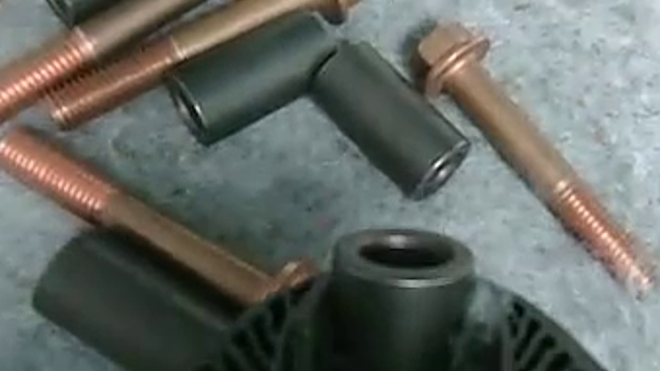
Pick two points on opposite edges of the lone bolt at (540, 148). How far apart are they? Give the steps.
Physical span ≈ 6.9 cm
Edge pixels: (425, 35), (649, 256)
Apparent span = √((649 − 425)² + (256 − 35)²) = 315 px
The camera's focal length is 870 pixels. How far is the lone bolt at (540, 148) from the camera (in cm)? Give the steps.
Depth = focal length × physical span / apparent span = 870 × 6.9 / 315 = 19.1 cm
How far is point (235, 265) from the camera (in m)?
0.16
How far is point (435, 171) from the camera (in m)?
0.18
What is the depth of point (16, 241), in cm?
16.5
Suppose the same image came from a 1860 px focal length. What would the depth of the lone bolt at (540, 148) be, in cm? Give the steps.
Depth = focal length × physical span / apparent span = 1860 × 6.9 / 315 = 40.7 cm
